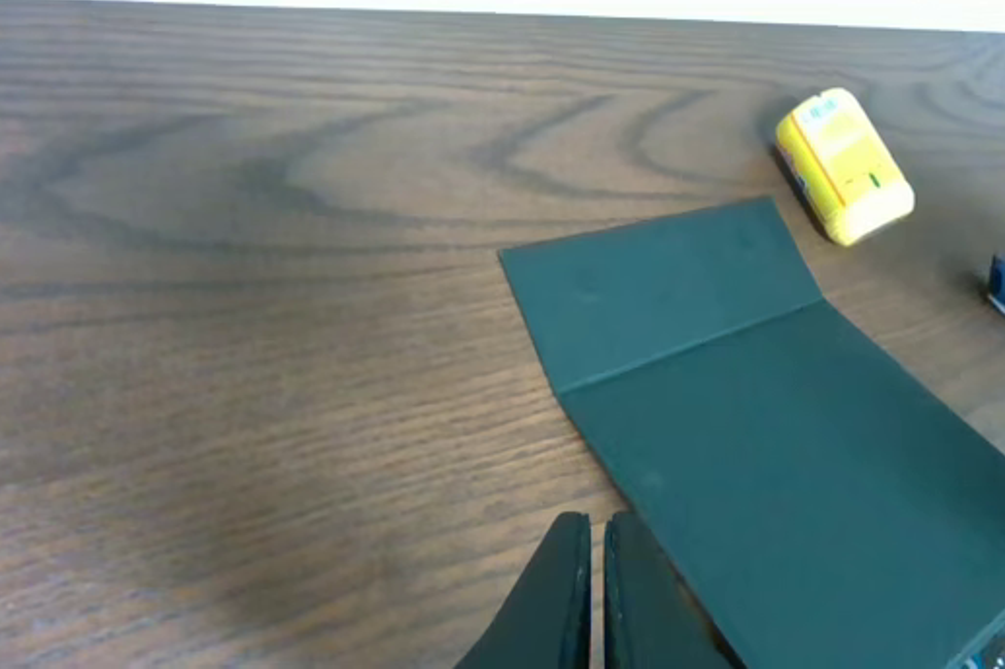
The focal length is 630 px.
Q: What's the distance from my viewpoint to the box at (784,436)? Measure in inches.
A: 12.1
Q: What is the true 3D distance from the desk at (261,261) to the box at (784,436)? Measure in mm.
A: 252
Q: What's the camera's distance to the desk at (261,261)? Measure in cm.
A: 26.9
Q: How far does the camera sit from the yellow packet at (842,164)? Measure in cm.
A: 40.1
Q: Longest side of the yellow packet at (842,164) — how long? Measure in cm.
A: 9.6
